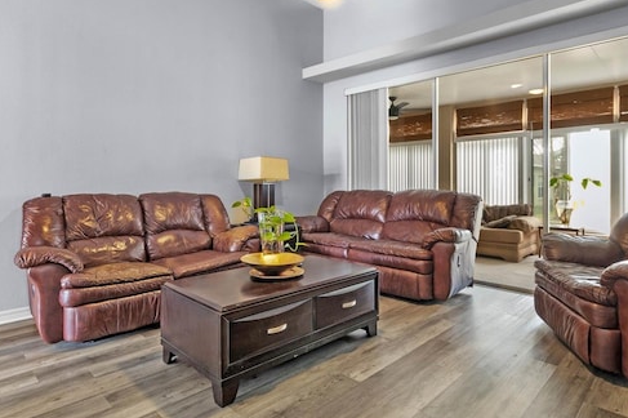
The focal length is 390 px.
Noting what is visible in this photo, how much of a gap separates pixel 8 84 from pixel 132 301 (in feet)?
7.26

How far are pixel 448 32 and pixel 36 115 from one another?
4198 millimetres

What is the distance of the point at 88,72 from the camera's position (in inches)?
148

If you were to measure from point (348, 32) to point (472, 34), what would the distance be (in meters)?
2.25

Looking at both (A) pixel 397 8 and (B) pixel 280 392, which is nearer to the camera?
(B) pixel 280 392

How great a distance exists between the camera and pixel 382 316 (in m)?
3.36

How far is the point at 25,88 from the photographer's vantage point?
3.43m

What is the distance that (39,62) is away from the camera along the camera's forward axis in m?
3.49

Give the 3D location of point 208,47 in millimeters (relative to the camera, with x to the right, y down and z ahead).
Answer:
(-1294, -1989, 4683)

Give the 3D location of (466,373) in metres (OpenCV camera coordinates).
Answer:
(0.90, 0.97, 2.34)

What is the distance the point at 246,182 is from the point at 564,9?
3915mm

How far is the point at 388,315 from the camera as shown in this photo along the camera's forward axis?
3.39 metres

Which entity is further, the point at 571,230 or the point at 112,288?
the point at 571,230

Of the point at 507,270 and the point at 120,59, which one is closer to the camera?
the point at 120,59

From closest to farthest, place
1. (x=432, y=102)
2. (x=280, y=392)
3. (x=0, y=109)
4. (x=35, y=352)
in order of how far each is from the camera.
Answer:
(x=280, y=392)
(x=35, y=352)
(x=0, y=109)
(x=432, y=102)

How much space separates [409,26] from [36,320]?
5.01m

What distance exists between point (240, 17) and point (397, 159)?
2.85 m

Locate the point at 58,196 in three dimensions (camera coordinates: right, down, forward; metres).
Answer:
(-2.30, -0.12, 3.55)

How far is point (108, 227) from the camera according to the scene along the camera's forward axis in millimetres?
3562

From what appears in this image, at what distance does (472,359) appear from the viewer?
2519 mm

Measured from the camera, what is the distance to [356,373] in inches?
92.6

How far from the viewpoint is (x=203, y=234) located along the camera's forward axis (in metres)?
4.06

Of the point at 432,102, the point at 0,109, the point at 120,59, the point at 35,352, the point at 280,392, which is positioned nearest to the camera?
the point at 280,392
